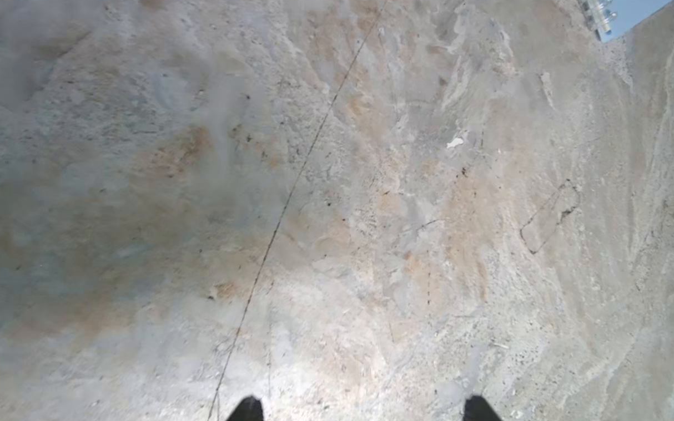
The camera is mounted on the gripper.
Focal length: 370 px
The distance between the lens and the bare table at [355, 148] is 0.189m.
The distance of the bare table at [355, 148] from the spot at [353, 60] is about 0.042m.
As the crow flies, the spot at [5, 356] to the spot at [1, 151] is 0.072m.
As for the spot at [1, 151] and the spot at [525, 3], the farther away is the spot at [525, 3].
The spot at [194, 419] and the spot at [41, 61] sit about 0.149m from each other.
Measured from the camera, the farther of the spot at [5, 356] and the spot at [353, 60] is the spot at [353, 60].
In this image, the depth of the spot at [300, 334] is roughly 0.182m.
